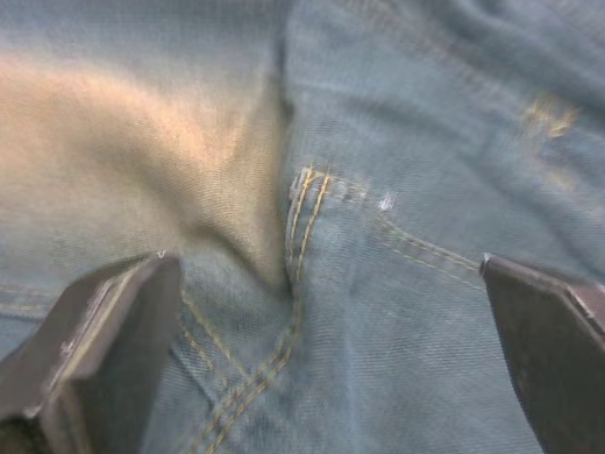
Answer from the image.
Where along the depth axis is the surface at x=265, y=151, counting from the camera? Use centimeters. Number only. 15.7
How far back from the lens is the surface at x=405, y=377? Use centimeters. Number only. 14.5
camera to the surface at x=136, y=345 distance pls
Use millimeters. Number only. 70
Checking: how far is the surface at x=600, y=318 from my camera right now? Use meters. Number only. 0.062
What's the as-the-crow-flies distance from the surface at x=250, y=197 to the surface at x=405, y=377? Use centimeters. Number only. 7.6
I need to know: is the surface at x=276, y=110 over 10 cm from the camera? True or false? True.
